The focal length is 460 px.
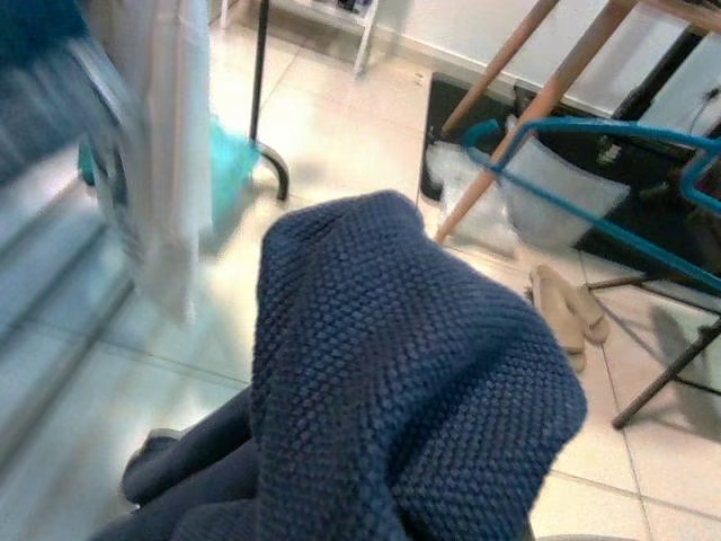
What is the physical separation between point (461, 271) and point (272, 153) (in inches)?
46.18

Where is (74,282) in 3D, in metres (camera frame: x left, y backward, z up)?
(0.608, -0.955, -0.029)

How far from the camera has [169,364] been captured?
905 mm

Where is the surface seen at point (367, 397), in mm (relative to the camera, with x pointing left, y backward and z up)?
(0, -64, -18)

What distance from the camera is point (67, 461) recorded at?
76.2cm

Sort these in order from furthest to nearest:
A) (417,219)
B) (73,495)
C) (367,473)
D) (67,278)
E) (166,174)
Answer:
(67,278) > (73,495) > (166,174) > (417,219) > (367,473)

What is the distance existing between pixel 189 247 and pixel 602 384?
1048 millimetres

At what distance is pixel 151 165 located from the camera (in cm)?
57.2

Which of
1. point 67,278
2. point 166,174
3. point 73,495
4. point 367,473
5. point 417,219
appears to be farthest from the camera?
point 67,278

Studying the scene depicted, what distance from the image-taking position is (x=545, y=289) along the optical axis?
51.13 inches

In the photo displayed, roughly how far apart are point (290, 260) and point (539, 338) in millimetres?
38

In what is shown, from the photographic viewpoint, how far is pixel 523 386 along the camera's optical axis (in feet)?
0.204

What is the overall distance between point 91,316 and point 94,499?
0.352 meters

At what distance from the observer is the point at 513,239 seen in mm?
1373

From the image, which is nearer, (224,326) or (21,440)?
(21,440)

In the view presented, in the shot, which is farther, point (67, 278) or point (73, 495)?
point (67, 278)

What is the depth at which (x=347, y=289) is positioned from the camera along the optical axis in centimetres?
6.5

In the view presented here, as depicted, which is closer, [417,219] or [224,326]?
[417,219]

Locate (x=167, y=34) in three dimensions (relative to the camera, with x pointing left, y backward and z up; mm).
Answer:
(198, -457, 235)

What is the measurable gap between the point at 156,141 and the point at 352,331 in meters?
0.557

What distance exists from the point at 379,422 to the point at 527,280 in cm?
137.9

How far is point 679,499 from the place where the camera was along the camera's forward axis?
39.75 inches

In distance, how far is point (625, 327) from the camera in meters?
1.324
